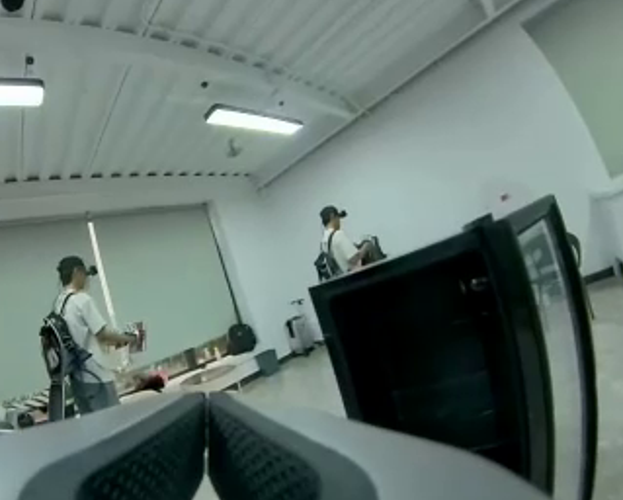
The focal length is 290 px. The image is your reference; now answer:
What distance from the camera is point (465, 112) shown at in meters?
2.996

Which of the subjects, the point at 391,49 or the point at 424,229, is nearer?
the point at 391,49

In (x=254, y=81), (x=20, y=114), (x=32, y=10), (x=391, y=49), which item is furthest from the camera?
(x=391, y=49)

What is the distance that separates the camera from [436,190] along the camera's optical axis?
10.827ft

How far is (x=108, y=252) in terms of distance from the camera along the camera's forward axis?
2758 mm

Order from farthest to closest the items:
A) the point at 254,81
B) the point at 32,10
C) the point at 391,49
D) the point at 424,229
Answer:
the point at 424,229, the point at 391,49, the point at 254,81, the point at 32,10

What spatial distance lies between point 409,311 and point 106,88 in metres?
2.351

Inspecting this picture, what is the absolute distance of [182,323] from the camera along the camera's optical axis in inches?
127.83

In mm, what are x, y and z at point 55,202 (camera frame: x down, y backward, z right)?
(-524, -2260, -2584)

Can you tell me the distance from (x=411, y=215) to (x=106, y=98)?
3.257 metres

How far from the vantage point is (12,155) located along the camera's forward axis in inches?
63.11

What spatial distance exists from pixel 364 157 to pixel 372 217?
29.16 inches

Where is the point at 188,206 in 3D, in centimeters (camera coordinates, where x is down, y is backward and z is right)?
(-62.0, -379.0, -165.5)

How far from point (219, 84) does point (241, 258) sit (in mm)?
2339

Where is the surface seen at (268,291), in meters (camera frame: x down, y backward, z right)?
(0.598, -4.177, -0.588)

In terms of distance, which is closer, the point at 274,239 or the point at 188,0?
the point at 188,0

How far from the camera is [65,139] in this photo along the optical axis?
1.852 m

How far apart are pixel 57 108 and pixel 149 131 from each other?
3.076 ft

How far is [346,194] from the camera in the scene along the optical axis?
3889mm

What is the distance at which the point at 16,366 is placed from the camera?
1.725 meters

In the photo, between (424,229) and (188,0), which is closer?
(188,0)

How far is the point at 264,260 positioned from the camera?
4.310 metres

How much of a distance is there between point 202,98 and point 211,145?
0.889 meters
